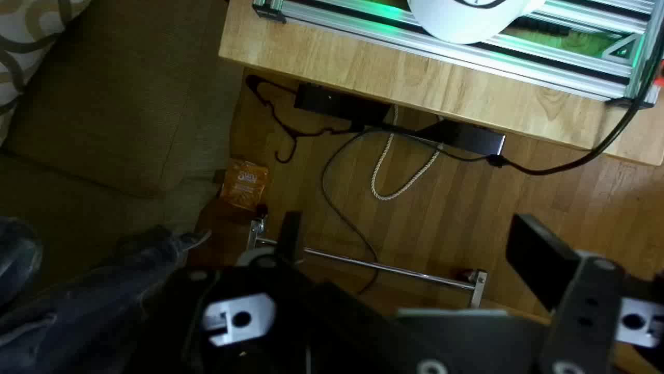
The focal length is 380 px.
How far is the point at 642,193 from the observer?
1.16 metres

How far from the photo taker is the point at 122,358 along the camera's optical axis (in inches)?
22.76

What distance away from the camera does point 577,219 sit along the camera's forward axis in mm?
1185

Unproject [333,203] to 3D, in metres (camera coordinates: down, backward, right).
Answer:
(0.050, -1.239, 0.000)

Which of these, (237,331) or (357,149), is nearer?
(237,331)

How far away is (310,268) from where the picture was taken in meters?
1.26

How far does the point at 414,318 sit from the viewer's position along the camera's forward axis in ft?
0.32

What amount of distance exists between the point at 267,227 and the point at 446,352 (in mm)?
1206

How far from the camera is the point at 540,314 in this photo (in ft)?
3.97

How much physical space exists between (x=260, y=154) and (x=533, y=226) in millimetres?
1150

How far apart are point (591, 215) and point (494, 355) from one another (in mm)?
1337

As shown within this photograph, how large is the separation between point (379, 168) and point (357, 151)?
0.09m

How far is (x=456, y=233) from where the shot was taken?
3.979 ft

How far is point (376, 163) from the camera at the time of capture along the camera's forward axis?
1212mm

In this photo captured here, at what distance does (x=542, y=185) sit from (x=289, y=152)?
80.1 cm

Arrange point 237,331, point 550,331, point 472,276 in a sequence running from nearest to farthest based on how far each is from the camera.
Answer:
1. point 550,331
2. point 237,331
3. point 472,276

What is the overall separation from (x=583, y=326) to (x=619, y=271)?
41mm

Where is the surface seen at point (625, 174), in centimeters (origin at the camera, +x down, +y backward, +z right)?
(-4.1, -116.2, 88.9)

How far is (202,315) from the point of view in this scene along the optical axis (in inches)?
3.74

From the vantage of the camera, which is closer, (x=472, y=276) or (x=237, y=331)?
(x=237, y=331)

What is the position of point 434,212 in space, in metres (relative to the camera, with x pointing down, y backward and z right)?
(0.077, -1.213, 0.322)

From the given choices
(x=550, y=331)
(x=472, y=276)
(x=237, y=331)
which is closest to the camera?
(x=550, y=331)
